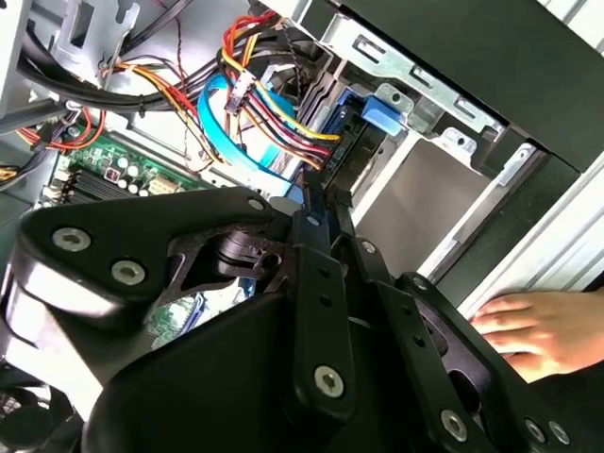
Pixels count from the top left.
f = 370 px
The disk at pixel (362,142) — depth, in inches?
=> About 6.7 in
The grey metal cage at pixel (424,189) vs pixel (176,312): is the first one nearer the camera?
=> Yes
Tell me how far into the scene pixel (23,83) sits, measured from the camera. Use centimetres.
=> About 21.7 cm
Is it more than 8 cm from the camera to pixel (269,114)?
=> Yes
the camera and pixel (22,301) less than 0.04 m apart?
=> No
